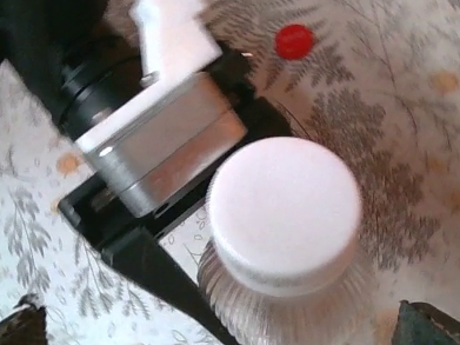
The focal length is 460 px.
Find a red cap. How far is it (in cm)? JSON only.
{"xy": [294, 39], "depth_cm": 37.0}
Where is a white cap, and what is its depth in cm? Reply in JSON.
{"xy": [287, 209], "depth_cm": 11.3}
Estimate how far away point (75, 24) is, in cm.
19.0
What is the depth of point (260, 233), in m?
0.111
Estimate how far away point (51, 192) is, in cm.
38.5
